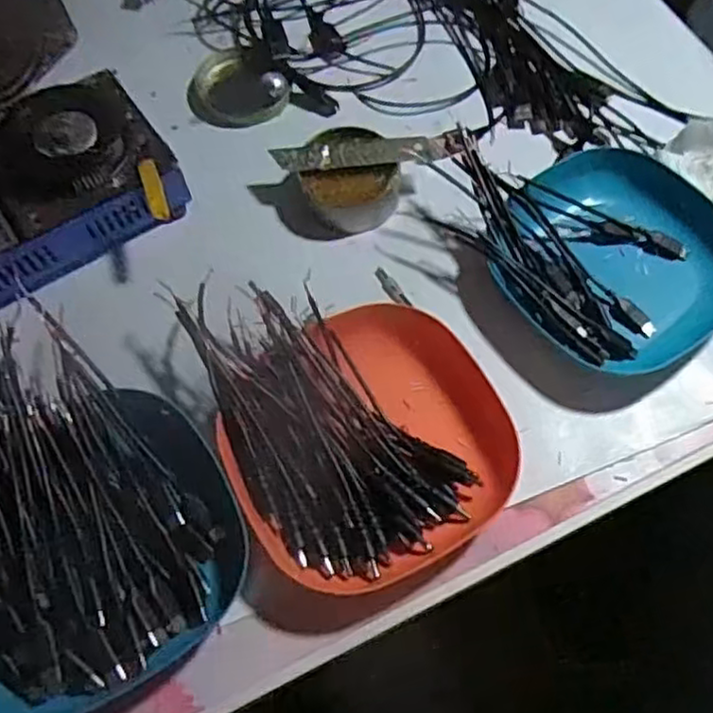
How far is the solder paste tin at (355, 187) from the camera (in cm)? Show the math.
Endpoints: (349, 126), (349, 235)
True size ≈ 6.8 cm
Apparent size = 235 - 126 = 109 px
Focal length ≈ 710 px
Distance = focal length * true size / apparent size = 710 * 6.8 / 109 = 44.3 cm
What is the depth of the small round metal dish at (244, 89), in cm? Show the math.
Endpoints: (186, 90), (291, 90)
True size ≈ 7.2 cm
Apparent size = 291 - 186 = 105 px
Distance = focal length * true size / apparent size = 710 * 7.2 / 105 = 48.7 cm
